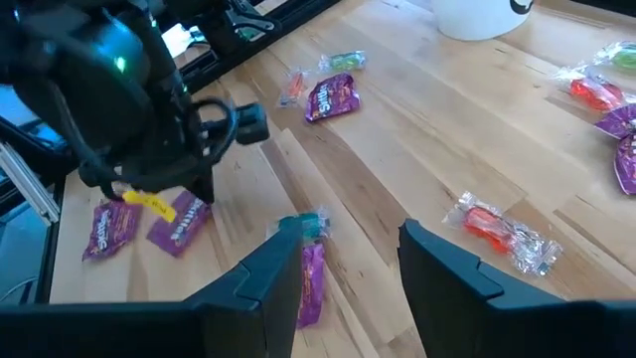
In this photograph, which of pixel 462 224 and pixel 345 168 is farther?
pixel 345 168

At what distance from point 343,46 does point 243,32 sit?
20.4 cm

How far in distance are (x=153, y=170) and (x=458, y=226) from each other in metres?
0.25

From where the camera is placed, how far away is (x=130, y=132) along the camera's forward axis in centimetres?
21.3

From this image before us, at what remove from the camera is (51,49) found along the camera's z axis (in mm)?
176

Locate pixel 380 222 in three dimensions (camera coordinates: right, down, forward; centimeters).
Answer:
(5.4, 3.9, 30.2)

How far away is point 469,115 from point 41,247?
61.1 cm

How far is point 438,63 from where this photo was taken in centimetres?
40.0

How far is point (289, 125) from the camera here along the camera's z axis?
427mm

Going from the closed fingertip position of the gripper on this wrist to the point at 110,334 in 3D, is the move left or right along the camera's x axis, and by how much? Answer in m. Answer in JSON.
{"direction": "left", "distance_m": 0.034}

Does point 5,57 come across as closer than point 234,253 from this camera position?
Yes

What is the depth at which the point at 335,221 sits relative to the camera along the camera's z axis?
32.0cm

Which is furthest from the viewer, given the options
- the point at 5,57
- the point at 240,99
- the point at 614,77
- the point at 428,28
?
the point at 240,99

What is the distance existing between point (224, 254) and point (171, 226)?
9.3cm

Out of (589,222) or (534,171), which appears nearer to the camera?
(589,222)

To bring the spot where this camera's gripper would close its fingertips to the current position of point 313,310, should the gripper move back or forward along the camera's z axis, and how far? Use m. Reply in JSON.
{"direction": "forward", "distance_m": 0.160}

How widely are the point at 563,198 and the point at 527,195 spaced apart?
0.03 m

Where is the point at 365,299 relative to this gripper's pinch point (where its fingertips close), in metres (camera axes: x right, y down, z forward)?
(0.025, 0.080, 0.157)

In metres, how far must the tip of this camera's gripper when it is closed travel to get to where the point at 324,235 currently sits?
0.21

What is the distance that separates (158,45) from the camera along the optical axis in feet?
0.86

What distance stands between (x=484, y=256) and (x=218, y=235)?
0.27 m

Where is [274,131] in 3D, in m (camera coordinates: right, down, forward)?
(-0.062, -0.064, 0.431)

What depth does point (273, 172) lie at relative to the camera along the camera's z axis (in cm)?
38.8

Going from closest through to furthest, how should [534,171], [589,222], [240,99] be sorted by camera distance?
[589,222] < [534,171] < [240,99]

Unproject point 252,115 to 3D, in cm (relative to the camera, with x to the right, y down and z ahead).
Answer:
(-6.7, -6.2, 31.3)

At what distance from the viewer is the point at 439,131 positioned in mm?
339

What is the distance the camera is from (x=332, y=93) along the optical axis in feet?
1.39
